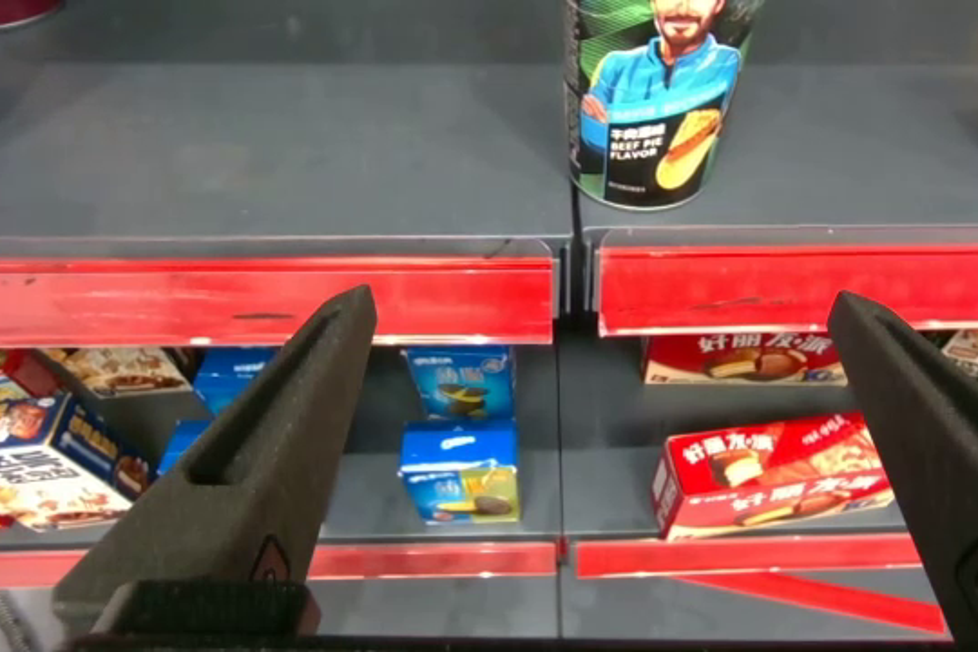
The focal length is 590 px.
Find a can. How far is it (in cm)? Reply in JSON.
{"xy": [652, 60], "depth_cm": 20.2}
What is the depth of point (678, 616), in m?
0.696
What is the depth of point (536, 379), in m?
0.611
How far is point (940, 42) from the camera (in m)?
0.329
